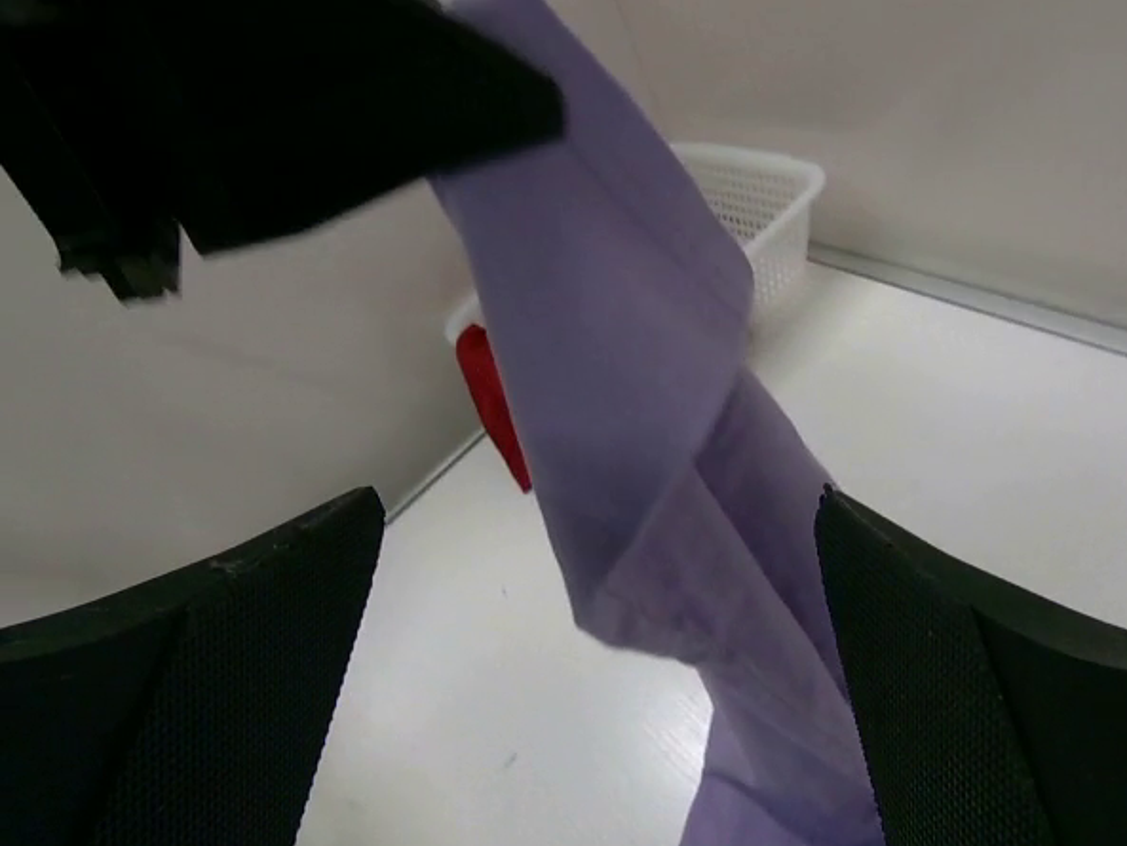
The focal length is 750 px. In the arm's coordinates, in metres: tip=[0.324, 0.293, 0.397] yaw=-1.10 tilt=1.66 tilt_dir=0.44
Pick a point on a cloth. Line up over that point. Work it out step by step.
Cloth: pixel (601, 223)
Going straight down, the gripper lands: below the picture
Offset right in the picture ≈ 0.009 m
Offset up in the picture ≈ 0.070 m
Picture right, in the arm's axes = (cos(yaw), sin(yaw)) = (cos(-1.10), sin(-1.10)) = (0.454, -0.891)
Picture up, in the arm's axes = (-sin(yaw), cos(yaw)) = (0.891, 0.454)
Move = offset right · picture right + offset up · picture up = 0.009 · (0.454, -0.891) + 0.070 · (0.891, 0.454) = (0.066, 0.024) m
New position = tip + move = (0.324, 0.293) + (0.066, 0.024) = (0.390, 0.317) m
Distance to move = √(0.066² + 0.024²) = 0.070 m
Lined up before the move (within 0.02 m)? 0.070 ≥ 0.02, so no
